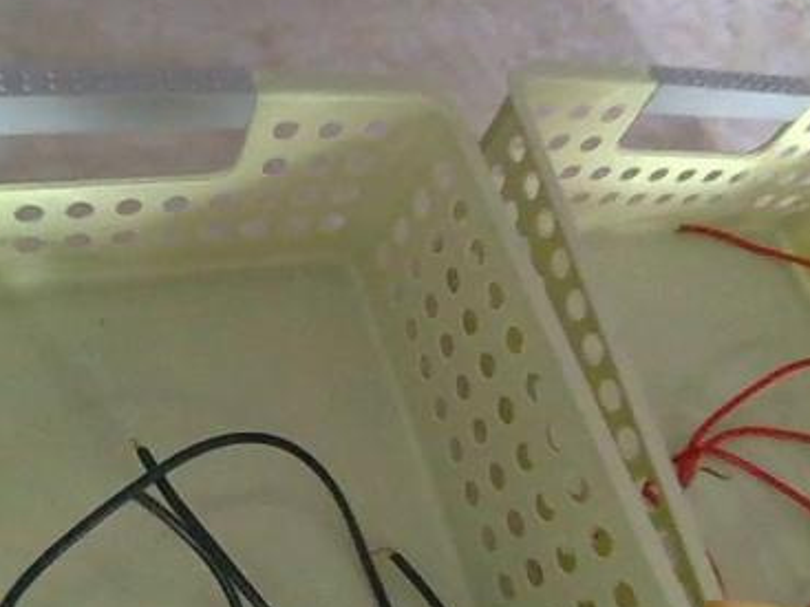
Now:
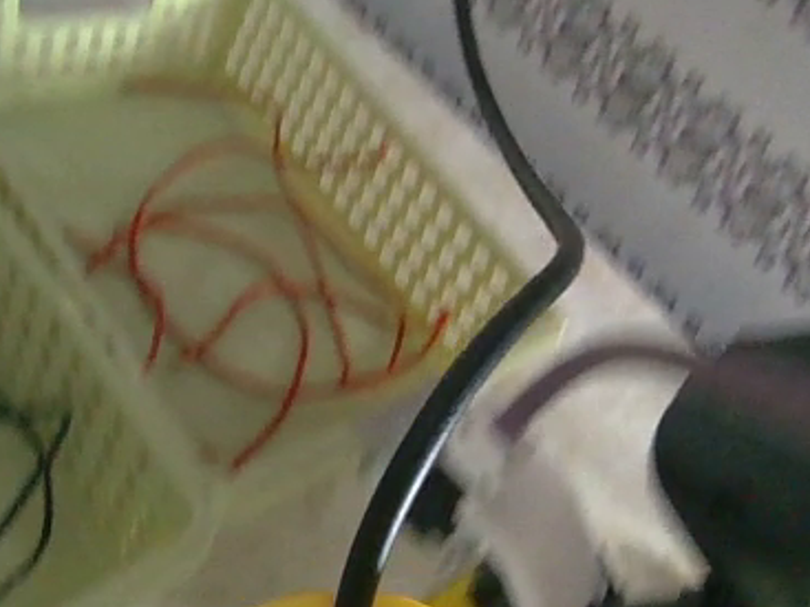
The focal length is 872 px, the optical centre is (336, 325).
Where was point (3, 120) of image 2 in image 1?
hidden
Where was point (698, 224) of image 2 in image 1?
out of view
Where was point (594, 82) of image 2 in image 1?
out of view
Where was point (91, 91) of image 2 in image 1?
[645, 227]
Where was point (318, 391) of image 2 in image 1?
out of view
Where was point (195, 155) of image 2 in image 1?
[760, 347]
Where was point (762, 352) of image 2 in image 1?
out of view
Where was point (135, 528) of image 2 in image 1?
out of view
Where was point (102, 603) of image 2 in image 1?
out of view
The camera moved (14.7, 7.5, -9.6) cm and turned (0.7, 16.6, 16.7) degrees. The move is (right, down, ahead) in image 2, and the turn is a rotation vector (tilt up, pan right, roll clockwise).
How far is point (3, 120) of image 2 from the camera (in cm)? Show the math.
In image 1: hidden, so can't triangulate
Depth: about 46.3 cm
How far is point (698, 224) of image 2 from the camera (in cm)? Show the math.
In image 1: out of view, so can't triangulate
Depth: about 63.0 cm
